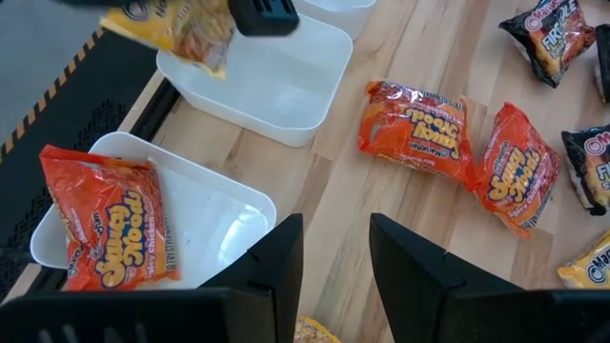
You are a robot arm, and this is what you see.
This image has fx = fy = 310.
(1) If the image is turned a quarter turn clockwise, does the yellow packet at pixel [585, 272] end up higher or lower than the red Maruchan chicken packet at pixel [105, 191]?
Solution: lower
(2) If a push sent the red Maruchan chicken packet at pixel [105, 191] sliding toward the yellow packet at pixel [585, 272], which direction would it head from the camera's viewpoint, left or right?
Solution: right
(3) If y coordinates were measured upward from the bottom edge of the photo, which of the red Maruchan chicken packet at pixel [105, 191] or the yellow packet at pixel [585, 272] would have the larger y?
Solution: the red Maruchan chicken packet
